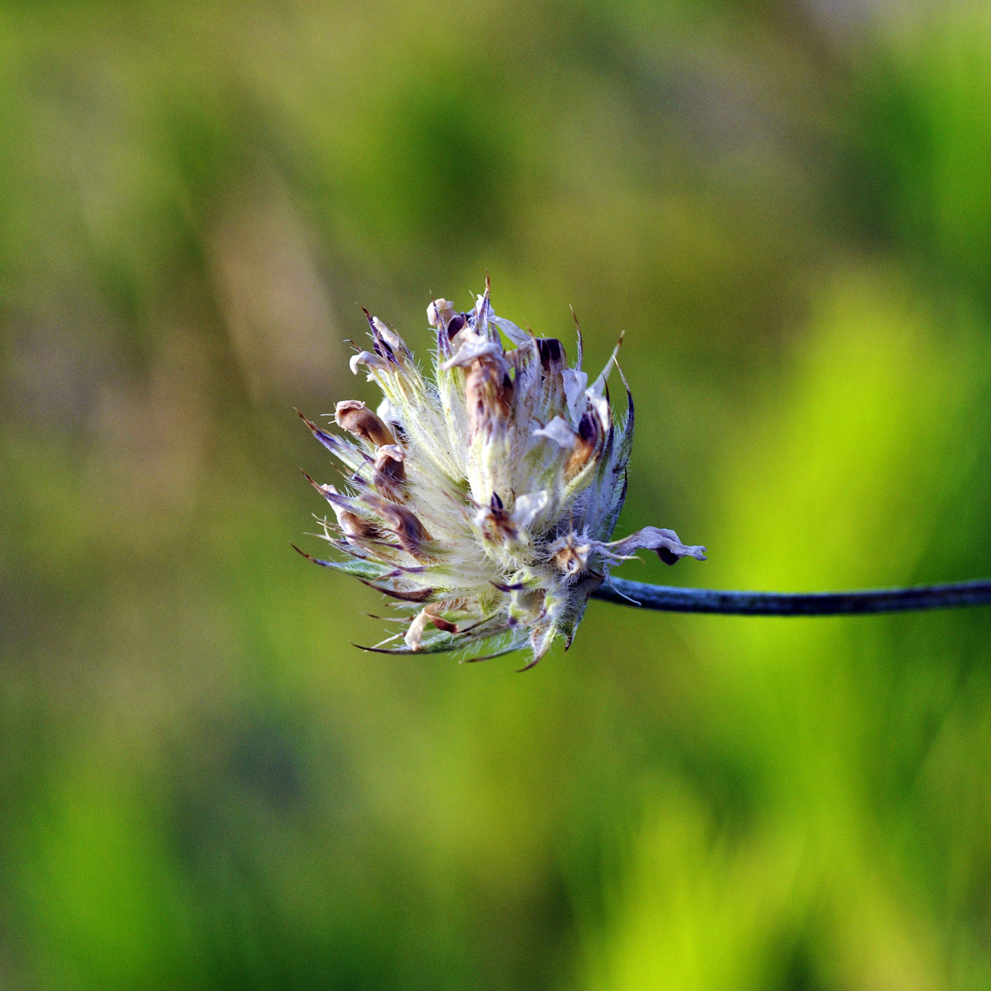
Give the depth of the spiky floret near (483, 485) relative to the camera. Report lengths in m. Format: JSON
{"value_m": 0.076}
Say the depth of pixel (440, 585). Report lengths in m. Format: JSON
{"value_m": 0.077}
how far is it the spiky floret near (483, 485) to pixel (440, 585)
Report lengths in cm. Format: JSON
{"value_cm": 0.7}
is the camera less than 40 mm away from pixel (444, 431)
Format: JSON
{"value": false}
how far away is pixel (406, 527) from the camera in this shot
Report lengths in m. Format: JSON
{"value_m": 0.076}
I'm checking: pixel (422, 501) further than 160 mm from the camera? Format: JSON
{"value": false}
